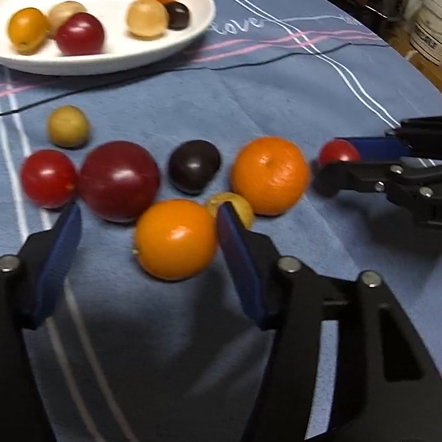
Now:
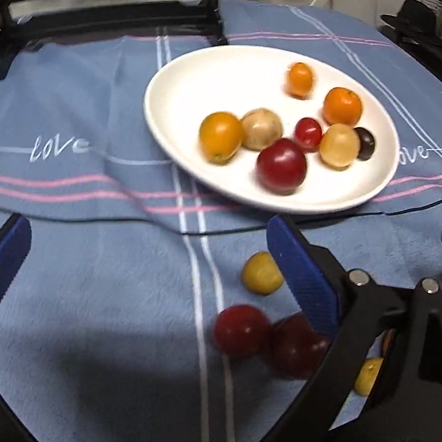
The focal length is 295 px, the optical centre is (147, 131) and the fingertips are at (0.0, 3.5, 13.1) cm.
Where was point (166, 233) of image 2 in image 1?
out of view
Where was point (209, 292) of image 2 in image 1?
[18, 153]
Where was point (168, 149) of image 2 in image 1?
out of view
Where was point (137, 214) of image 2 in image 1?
out of view
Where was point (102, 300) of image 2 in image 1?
out of view
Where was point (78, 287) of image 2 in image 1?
out of view
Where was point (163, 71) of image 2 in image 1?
out of view
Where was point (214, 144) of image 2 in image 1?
[19, 34]
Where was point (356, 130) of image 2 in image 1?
[165, 3]
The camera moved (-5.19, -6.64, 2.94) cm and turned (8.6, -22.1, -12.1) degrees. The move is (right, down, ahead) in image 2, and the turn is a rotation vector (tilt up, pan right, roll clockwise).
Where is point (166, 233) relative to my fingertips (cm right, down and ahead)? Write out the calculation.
In image 1: out of view, so can't triangulate
Depth ≈ 18.9 cm
Right of the camera ≈ 1.2 cm
Down from the camera ≈ 6.9 cm
From the fingertips = (right, down, depth) − fingertips = (1.2, 6.9, 18.9) − (0.0, 3.5, 13.1) = (1.2, 3.4, 5.8) cm
Between the fingers? no
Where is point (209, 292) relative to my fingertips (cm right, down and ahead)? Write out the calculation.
In image 1: (18, 153)
Lens distortion: too large to triangulate
Depth ≈ 15.6 cm
Right of the camera ≈ 3.7 cm
Down from the camera ≈ 9.7 cm
From the fingertips = (right, down, depth) − fingertips = (3.7, 9.7, 15.6) − (0.0, 3.5, 13.1) = (3.7, 6.2, 2.5) cm
Between the fingers? no
